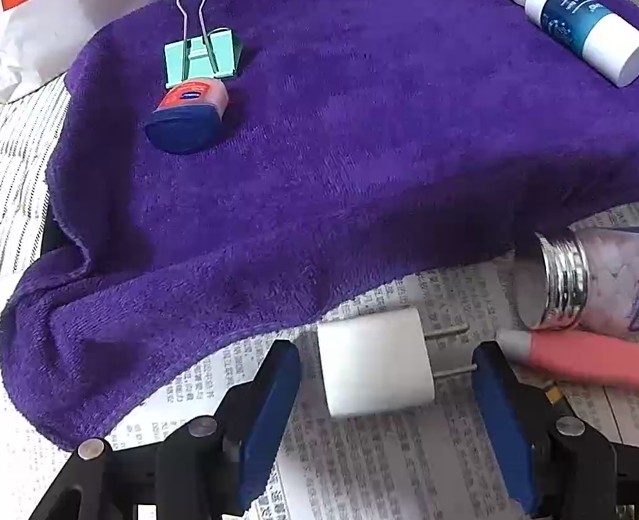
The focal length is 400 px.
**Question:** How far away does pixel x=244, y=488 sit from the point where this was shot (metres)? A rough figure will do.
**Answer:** 0.07 m

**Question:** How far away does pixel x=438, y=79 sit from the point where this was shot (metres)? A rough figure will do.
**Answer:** 0.17 m

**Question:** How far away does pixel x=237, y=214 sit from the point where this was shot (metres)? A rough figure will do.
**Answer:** 0.15 m

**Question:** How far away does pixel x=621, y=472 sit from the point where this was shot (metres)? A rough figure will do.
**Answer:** 0.05 m

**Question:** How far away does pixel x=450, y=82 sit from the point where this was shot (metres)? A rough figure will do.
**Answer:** 0.17 m

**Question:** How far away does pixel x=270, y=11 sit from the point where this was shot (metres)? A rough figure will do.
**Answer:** 0.22 m

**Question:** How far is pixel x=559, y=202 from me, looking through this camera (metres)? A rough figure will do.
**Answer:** 0.11 m

